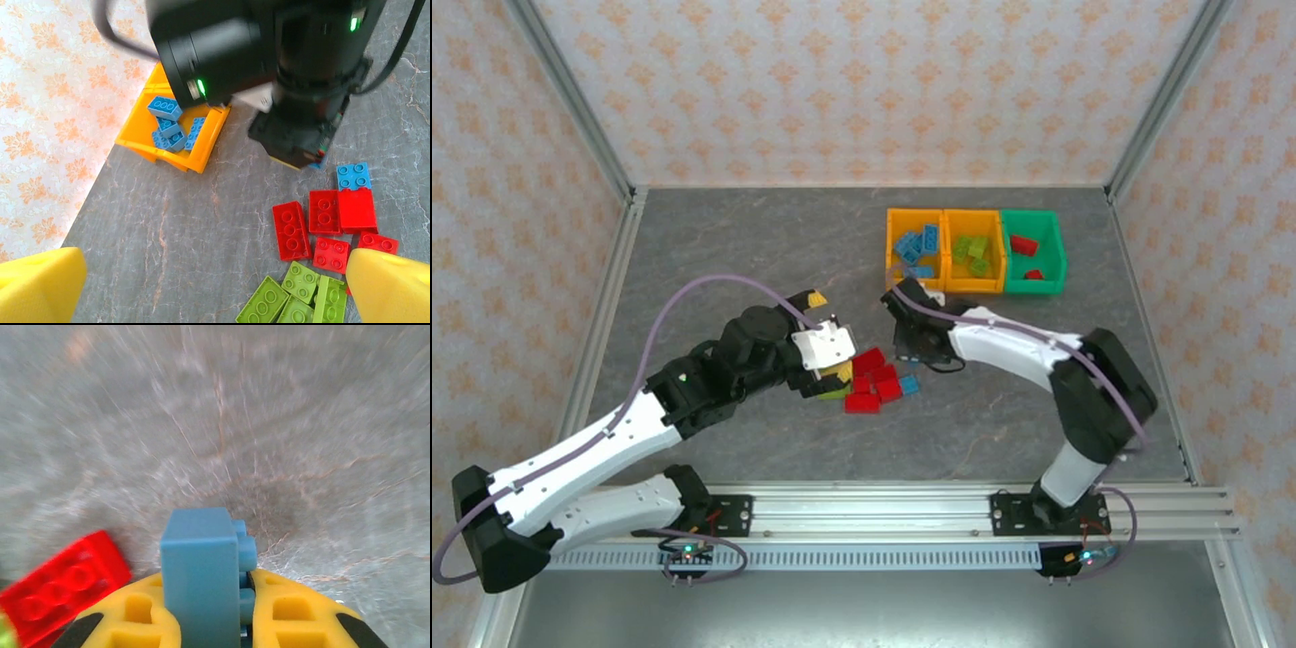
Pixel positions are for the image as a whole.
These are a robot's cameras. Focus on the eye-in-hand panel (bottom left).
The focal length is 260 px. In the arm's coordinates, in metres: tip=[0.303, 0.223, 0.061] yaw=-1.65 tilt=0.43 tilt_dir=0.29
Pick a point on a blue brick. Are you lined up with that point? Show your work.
Blue brick: pixel (202, 567)
Spot straight below the gripper: (219, 583)
Error right in the picture ≈ 0.001 m
Error up in the picture ≈ 0.016 m
Picture right, in the arm's axes = (cos(yaw), sin(yaw)) = (cos(-1.65), sin(-1.65)) = (-0.079, -0.997)
Picture up, in the arm's axes = (-sin(yaw), cos(yaw)) = (0.997, -0.079)
Move = error right × picture right + error up × picture up = 0.001 × (-0.079, -0.997) + 0.016 × (0.997, -0.079) = (0.016, -0.002) m
Target = tip + move = (0.303, 0.223) + (0.016, -0.002) = (0.319, 0.221) m
Distance to move = √(0.016² + (-0.002)²) = 0.016 m
Lined up (within 0.02 m)? 0.016 < 0.02, so yes
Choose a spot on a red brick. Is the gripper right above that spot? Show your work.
Red brick: pixel (63, 590)
Spot straight below the gripper: (219, 583)
Error right in the picture ≈ -0.086 m
Error up in the picture ≈ -0.023 m
Picture right, in the arm's axes = (cos(yaw), sin(yaw)) = (cos(-1.65), sin(-1.65)) = (-0.079, -0.997)
Picture up, in the arm's axes = (-sin(yaw), cos(yaw)) = (0.997, -0.079)
Move = error right × picture right + error up × picture up = -0.086 × (-0.079, -0.997) + (-0.023) × (0.997, -0.079) = (-0.016, 0.088) m
Target = tip + move = (0.303, 0.223) + (-0.016, 0.088) = (0.287, 0.311) m
Distance to move = √((-0.016)² + 0.088²) = 0.089 m
Lined up (within 0.02 m)? 0.089 ≥ 0.02, so no
